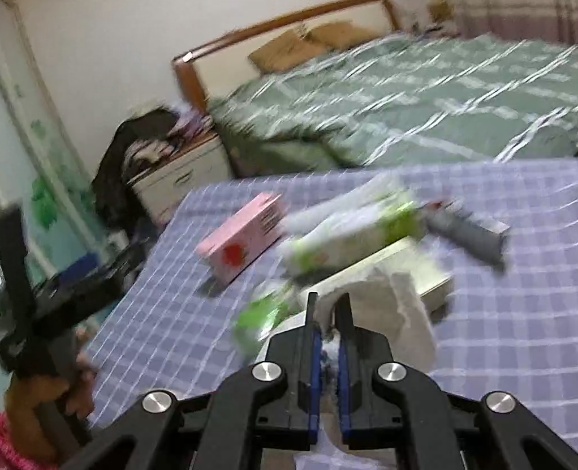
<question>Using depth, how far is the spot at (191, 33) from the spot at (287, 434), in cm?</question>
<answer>~254.0 cm</answer>
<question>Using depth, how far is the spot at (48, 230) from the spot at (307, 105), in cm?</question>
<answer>~129.1 cm</answer>
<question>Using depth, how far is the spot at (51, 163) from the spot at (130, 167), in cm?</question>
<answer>~51.1 cm</answer>
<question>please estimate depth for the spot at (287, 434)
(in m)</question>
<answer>Estimated at 0.068 m.</answer>
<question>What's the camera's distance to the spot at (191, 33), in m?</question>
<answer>About 2.052 m from the camera.</answer>
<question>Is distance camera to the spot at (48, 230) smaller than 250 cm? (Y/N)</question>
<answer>Y</answer>
